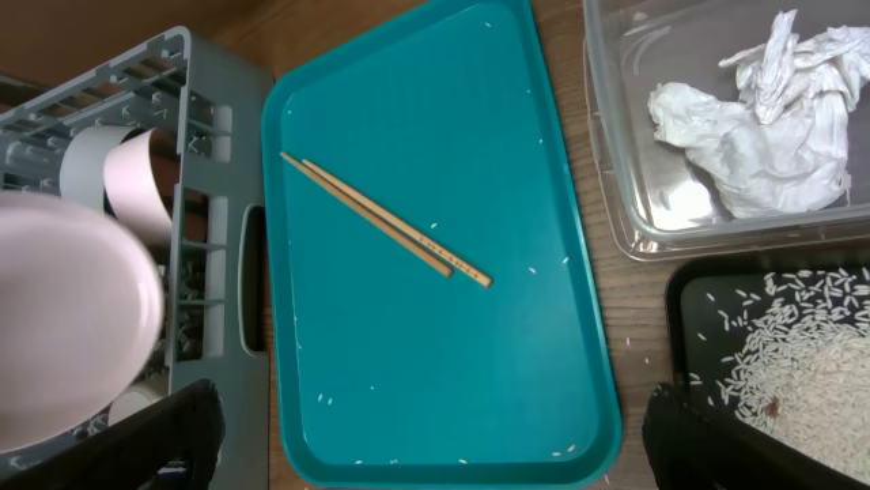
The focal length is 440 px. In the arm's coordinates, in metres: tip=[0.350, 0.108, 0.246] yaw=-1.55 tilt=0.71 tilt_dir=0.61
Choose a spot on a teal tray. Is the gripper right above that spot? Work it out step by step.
Teal tray: at (445, 379)
Spot straight below the gripper: (581, 337)
Offset right in the picture ≈ -0.108 m
Offset up in the picture ≈ -0.038 m
Picture right, in the arm's axes = (cos(yaw), sin(yaw)) = (cos(-1.55), sin(-1.55)) = (0.021, -1.000)
Picture up, in the arm's axes = (-sin(yaw), cos(yaw)) = (1.000, 0.021)
Move = offset right * picture right + offset up * picture up = -0.108 * (0.021, -1.000) + (-0.038) * (1.000, 0.021) = (-0.040, 0.107) m
Target = tip + move = (0.350, 0.108) + (-0.040, 0.107) = (0.310, 0.215) m
Length of the move = sqrt((-0.040)^2 + 0.107^2) = 0.114 m
Lined up (within 0.02 m)? 0.114 >= 0.02, so no
